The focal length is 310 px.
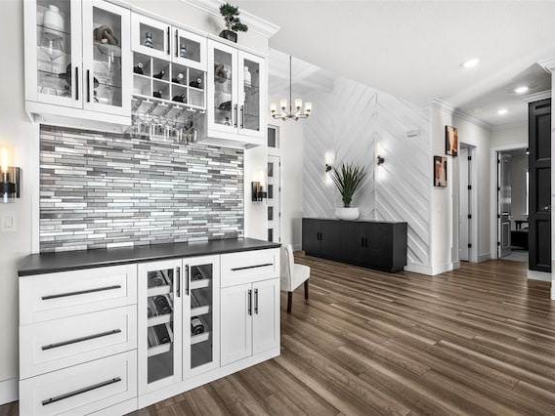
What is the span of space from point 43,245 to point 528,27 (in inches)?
184

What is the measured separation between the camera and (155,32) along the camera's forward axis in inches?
83.4

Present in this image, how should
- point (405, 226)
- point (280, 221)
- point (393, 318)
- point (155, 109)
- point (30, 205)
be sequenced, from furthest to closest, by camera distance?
point (280, 221)
point (405, 226)
point (393, 318)
point (155, 109)
point (30, 205)

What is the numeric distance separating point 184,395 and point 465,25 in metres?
3.99

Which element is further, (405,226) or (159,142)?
(405,226)

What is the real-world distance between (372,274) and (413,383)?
10.3ft

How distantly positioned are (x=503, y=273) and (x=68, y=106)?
6.55 m

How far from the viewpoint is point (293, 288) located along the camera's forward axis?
3.32 meters

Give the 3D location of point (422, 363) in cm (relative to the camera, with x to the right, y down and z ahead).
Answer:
(108, 116, 231)

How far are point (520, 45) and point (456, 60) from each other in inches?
23.9

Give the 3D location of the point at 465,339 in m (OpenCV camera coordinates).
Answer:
(1.66, 1.16, 2.75)

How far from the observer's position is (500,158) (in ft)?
23.1

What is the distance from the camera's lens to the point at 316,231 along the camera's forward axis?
21.9ft

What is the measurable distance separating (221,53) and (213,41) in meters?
0.10

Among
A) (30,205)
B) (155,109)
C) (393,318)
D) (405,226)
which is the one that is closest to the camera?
(30,205)

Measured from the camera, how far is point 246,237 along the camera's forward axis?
2867mm

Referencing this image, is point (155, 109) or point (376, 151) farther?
point (376, 151)

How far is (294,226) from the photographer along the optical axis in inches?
295

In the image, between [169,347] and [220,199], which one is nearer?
[169,347]

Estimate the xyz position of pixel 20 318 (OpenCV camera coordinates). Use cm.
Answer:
(-126, 54, 147)

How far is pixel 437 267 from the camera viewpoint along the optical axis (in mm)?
5315

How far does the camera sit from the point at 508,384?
6.76ft

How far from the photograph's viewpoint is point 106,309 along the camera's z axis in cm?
168
